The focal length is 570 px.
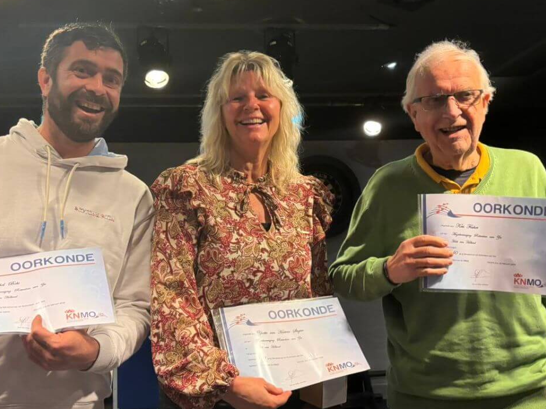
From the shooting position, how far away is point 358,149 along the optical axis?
5694mm

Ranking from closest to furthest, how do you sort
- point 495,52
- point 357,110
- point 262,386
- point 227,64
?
point 262,386 < point 227,64 < point 495,52 < point 357,110

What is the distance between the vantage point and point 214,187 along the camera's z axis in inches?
54.2

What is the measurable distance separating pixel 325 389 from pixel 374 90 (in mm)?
3977

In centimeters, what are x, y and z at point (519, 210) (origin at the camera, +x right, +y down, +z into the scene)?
(54, 1, 128)

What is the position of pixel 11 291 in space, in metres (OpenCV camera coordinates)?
(-0.53, 0.18, 1.13)

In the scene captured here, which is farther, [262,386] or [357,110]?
[357,110]

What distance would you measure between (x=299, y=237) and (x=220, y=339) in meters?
0.31

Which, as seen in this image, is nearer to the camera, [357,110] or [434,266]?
[434,266]

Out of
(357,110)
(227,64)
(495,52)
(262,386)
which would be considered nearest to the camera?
(262,386)

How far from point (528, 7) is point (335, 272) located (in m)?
2.74

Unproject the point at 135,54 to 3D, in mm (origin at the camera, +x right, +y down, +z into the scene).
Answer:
(-987, -1075, 4009)

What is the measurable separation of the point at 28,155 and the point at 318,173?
4.36 m

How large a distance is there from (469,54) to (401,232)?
1.55 ft

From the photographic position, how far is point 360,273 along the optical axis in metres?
1.37

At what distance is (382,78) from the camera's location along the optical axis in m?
4.67

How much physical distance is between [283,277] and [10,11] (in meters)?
2.72

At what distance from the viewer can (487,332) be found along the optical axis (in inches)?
52.2

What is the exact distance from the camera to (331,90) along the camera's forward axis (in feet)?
16.2

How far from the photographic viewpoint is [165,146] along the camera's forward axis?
215 inches

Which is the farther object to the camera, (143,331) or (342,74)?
(342,74)

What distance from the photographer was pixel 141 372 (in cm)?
464

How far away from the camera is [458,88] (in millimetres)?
1372
